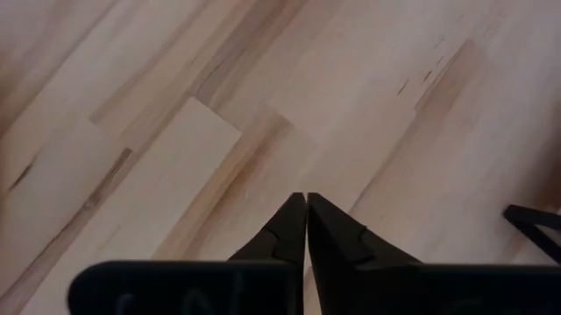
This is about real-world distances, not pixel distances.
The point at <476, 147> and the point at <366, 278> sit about 8.7in from each other.
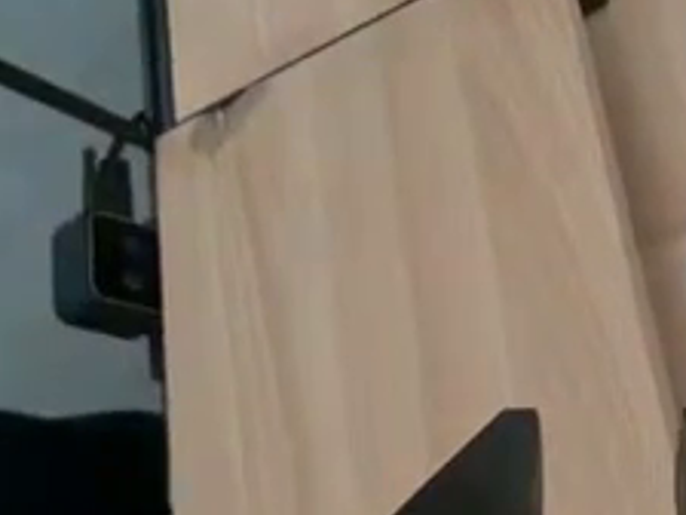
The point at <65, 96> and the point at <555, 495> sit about 10.0in from each other.
